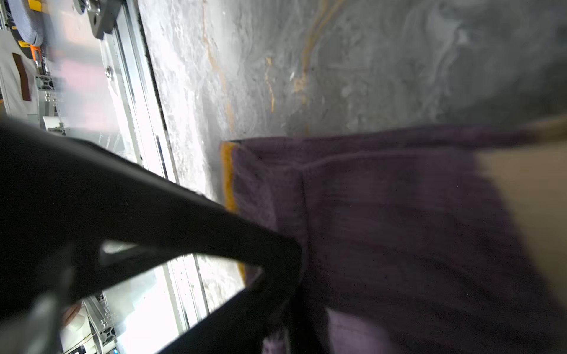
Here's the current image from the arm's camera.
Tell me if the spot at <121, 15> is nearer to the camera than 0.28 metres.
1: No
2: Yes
2
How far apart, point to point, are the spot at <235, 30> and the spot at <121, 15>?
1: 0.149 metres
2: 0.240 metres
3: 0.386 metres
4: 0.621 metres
1
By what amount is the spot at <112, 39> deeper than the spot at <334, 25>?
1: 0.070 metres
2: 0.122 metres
2
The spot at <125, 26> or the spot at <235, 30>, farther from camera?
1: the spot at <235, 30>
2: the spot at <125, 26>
2
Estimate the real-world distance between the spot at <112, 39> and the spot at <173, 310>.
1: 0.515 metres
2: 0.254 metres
2
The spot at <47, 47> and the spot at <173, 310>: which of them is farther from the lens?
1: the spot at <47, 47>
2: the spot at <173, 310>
1
